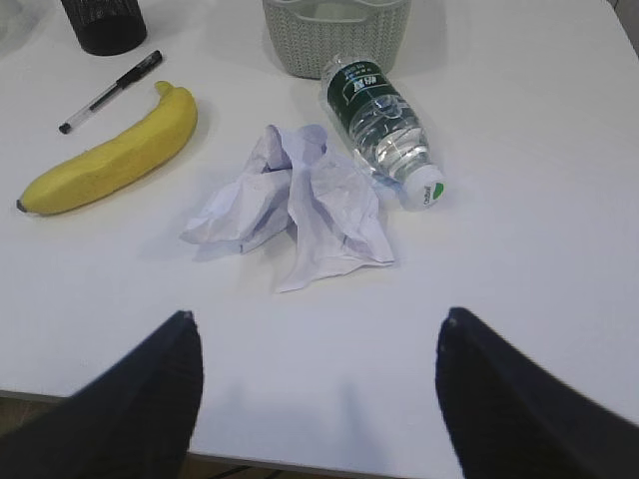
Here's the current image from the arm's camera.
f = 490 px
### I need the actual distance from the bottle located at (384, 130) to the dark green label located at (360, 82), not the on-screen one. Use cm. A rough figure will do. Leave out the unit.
6

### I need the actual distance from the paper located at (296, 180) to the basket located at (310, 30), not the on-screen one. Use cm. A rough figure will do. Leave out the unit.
19

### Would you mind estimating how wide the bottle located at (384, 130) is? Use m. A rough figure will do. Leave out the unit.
0.06

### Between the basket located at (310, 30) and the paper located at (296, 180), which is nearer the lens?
paper

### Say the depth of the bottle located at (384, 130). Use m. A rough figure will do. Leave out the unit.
0.41

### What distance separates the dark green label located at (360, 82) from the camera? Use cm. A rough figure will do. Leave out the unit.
44

